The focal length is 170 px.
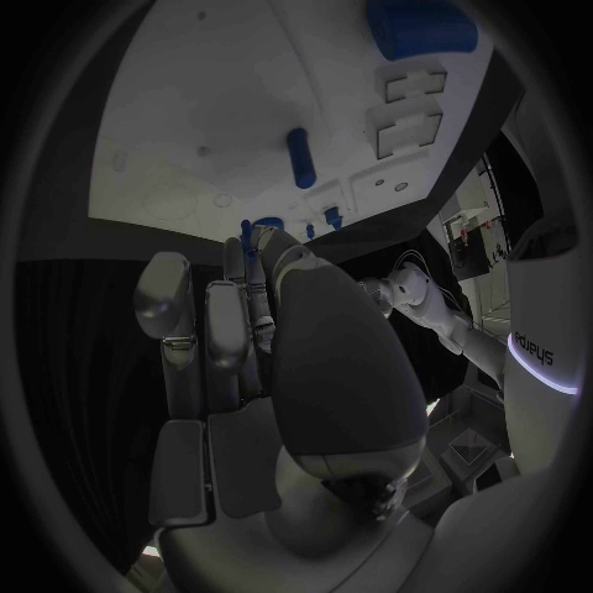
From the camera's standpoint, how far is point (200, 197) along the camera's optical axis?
0.516 ft

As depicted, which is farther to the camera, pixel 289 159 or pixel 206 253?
pixel 206 253

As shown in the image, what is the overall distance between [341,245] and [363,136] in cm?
37.7

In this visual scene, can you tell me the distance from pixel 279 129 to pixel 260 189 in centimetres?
6.8

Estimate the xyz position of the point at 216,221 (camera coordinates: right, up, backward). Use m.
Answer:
(-0.108, 0.086, -0.215)

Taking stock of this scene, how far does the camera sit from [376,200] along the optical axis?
0.248 metres

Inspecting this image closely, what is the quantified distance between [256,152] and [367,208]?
234mm

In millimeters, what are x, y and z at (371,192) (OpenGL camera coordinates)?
(120, 128, -220)

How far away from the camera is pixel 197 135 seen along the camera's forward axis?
3.24 inches

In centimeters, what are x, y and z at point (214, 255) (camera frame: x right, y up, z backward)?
(-16.6, 7.0, -32.7)

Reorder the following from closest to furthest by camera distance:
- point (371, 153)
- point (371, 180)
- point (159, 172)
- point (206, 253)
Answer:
point (159, 172) → point (371, 153) → point (371, 180) → point (206, 253)

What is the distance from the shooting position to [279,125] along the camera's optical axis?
9.6 cm

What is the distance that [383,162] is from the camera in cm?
16.4

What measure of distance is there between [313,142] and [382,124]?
2.40 inches

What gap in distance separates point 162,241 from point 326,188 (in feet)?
0.824

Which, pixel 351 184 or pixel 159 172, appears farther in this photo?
pixel 351 184

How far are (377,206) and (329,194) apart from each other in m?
0.128

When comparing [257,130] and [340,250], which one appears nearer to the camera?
[257,130]

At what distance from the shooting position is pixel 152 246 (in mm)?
206

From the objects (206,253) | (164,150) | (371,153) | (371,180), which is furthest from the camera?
(206,253)

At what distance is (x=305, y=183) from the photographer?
0.109m

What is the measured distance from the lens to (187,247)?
256 mm

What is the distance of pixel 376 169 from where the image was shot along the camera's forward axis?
0.564ft
